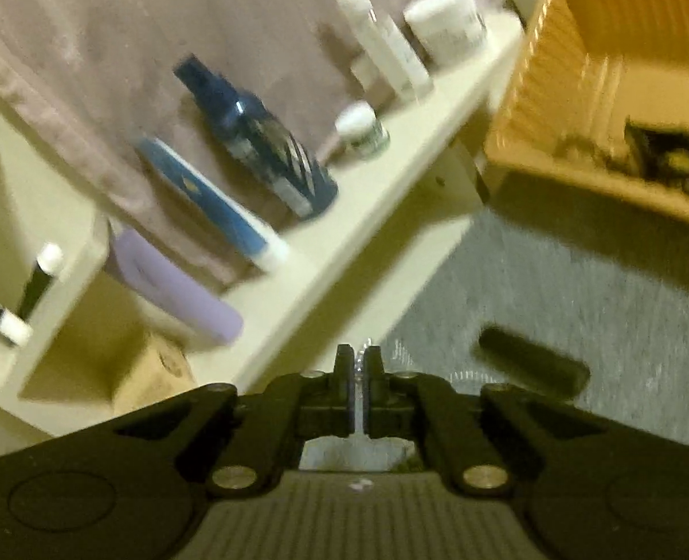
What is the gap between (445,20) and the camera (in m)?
0.292

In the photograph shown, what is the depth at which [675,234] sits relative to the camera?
223 millimetres

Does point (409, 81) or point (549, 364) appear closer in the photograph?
point (549, 364)

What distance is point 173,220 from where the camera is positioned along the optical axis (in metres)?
0.293

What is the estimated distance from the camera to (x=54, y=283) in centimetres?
21.3

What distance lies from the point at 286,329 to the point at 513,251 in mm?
177

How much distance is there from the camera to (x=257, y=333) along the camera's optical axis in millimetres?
289

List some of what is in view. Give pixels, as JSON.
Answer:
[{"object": "thin silver chain", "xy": [359, 347]}]

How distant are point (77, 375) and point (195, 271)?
128 mm

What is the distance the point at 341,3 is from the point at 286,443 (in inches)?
11.99

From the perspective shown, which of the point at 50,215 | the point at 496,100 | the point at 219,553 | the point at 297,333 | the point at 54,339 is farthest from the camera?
the point at 297,333

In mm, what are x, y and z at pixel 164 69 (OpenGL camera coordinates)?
(-127, 143, -252)

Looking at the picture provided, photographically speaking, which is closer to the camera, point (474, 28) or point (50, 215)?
point (50, 215)

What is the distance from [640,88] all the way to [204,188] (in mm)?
349

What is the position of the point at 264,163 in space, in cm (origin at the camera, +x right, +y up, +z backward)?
(-5.5, 7.9, -28.0)

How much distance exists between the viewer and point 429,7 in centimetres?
30.0

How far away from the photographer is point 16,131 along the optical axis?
0.220m

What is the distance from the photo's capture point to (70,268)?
0.203 meters
